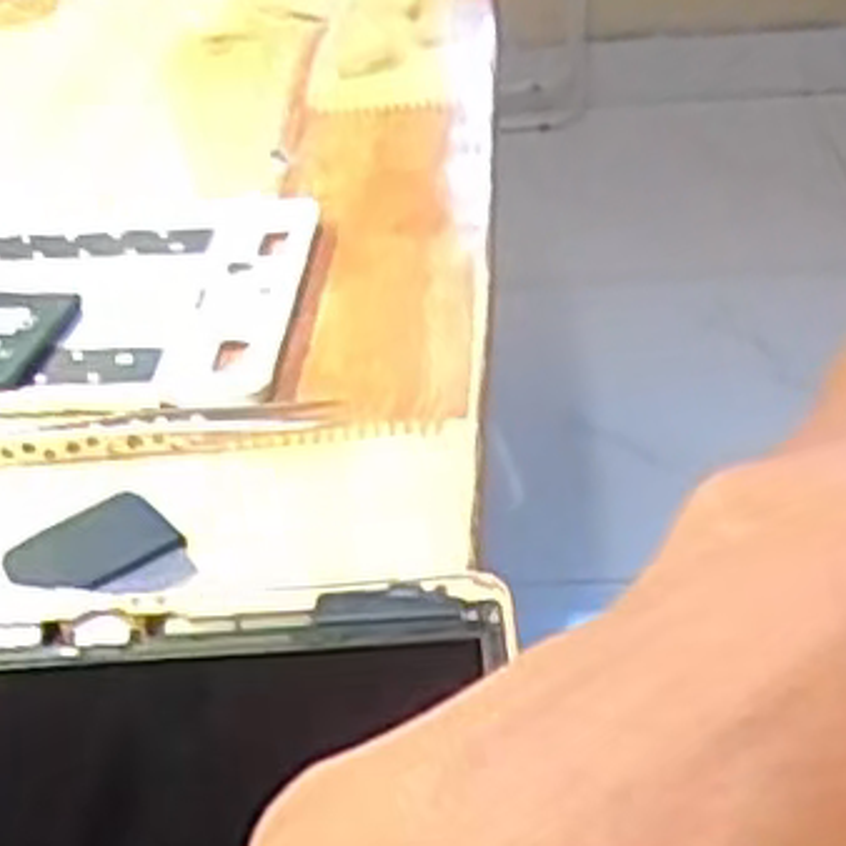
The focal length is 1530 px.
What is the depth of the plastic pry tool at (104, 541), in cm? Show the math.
Edge pixels: (13, 583), (158, 511)
Physical span across the view ≈ 3.9 cm
Span in the image = √((158 - 13)² + (583 - 511)²) = 162 px
Distance from the camera = focal length · physical span / span in the image = 1530 · 3.9 / 162 = 36.8 cm
